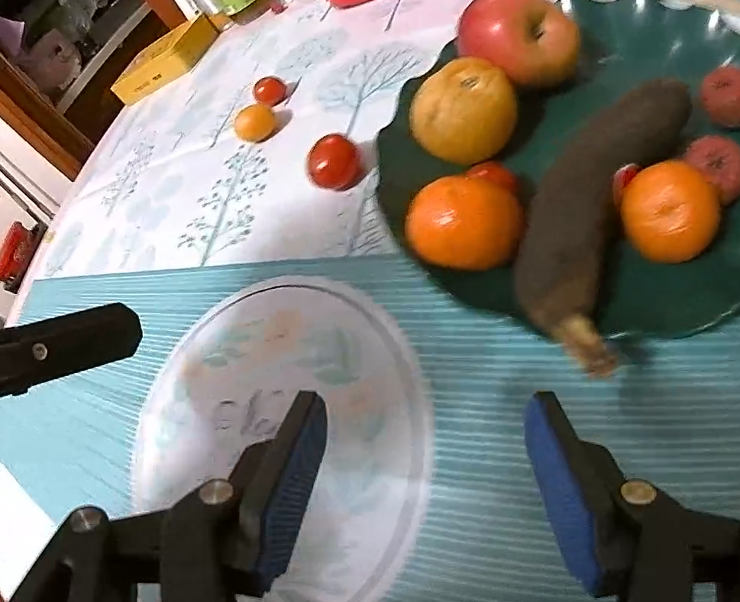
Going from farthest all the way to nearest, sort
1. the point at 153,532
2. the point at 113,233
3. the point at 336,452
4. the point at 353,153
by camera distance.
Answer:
1. the point at 113,233
2. the point at 353,153
3. the point at 336,452
4. the point at 153,532

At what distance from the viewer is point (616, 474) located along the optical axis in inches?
3.13

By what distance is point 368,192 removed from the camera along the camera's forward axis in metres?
0.275

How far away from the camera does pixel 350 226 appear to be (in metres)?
0.270

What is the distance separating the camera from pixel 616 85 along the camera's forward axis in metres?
0.218

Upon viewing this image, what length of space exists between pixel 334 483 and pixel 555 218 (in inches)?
5.81

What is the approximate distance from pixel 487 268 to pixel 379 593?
0.466ft

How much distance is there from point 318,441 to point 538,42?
220mm

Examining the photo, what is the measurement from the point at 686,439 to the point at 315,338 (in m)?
0.182

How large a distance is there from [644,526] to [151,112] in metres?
0.693

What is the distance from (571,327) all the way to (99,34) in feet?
5.948

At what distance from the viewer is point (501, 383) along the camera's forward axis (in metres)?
0.186

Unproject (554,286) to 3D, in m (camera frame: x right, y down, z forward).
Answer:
(0.065, -0.005, 0.156)

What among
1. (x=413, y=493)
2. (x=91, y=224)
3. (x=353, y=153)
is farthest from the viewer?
(x=91, y=224)

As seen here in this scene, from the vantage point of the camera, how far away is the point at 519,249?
0.171 m

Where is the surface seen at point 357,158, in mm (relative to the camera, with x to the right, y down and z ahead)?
(-9, -87, 277)

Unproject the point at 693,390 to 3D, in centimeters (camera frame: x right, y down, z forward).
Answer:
(12.1, 3.6, 14.4)

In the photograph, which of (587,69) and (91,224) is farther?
(91,224)

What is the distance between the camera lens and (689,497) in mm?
128

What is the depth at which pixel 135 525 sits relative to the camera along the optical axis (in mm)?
70

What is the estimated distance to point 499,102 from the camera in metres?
0.205

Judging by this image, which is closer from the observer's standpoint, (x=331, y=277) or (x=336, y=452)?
(x=336, y=452)

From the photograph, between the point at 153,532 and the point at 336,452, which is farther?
the point at 336,452
